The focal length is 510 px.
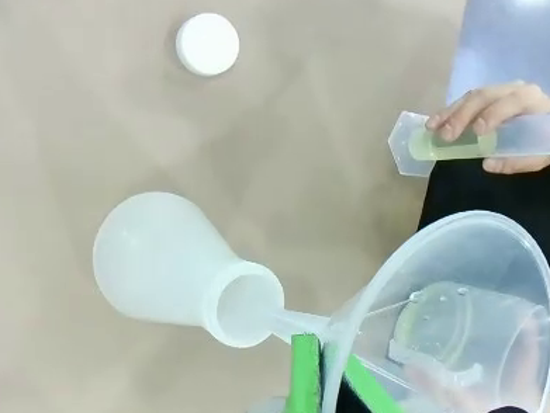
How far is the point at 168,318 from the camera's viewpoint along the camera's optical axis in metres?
0.327

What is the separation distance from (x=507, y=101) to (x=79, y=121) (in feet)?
1.109

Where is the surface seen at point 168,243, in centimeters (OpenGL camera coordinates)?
(-6.8, -2.3, -32.1)

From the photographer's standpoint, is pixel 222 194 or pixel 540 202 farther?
pixel 540 202

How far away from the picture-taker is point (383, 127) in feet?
1.761

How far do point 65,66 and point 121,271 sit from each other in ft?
0.533

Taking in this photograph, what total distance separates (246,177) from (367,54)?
192mm

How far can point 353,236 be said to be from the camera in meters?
0.528

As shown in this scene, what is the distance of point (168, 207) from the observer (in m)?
0.386

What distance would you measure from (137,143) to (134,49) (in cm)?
7.6

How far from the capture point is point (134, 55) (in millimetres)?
389

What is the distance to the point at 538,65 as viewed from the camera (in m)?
2.271

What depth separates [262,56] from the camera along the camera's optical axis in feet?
1.478

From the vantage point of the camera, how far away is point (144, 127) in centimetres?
40.0

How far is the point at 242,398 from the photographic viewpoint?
0.473m

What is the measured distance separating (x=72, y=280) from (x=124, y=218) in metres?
0.067

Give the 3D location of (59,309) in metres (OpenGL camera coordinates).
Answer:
(-0.171, -0.079, -0.373)

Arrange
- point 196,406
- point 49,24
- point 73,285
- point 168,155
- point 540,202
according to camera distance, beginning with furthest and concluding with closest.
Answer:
point 540,202 > point 196,406 > point 168,155 > point 73,285 > point 49,24

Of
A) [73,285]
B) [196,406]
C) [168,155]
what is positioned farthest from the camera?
[196,406]

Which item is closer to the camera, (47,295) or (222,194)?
(47,295)

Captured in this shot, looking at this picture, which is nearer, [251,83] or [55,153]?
[55,153]

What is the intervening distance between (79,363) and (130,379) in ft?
0.159

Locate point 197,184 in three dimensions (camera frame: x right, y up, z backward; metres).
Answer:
(-0.066, 0.019, -0.429)
